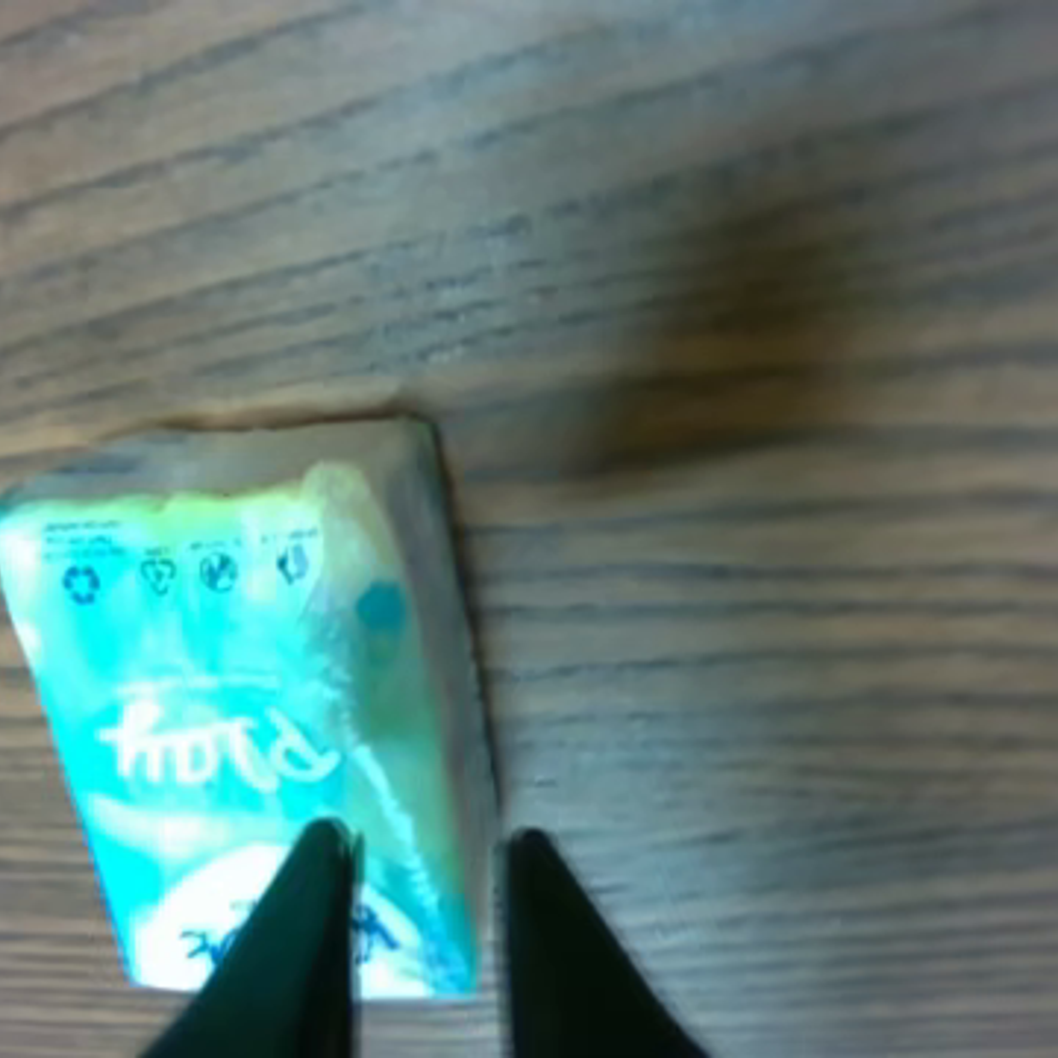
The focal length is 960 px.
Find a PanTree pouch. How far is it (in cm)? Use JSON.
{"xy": [224, 559], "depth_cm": 10.3}
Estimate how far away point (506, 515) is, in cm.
12.7
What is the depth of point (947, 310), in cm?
10.9
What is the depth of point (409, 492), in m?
0.114
